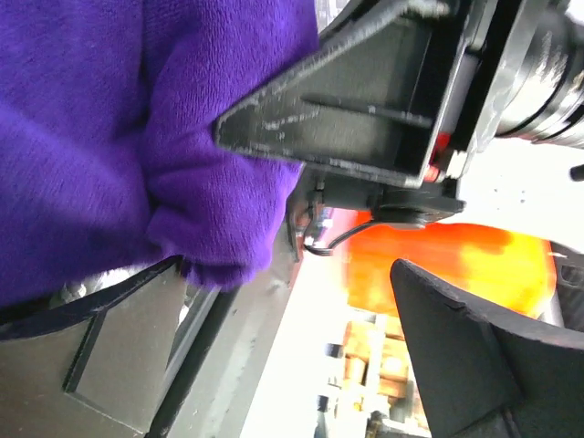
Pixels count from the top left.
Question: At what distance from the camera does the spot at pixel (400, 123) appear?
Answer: 14.0 cm or so.

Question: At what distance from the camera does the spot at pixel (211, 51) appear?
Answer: 11.8 cm or so.

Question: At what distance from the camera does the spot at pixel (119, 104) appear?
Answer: 12.7 cm or so.

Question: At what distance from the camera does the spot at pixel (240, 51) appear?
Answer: 12.0 cm or so.

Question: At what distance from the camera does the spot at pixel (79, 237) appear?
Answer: 11.6 cm or so.

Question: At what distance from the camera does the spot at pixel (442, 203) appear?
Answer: 34.2 cm or so.

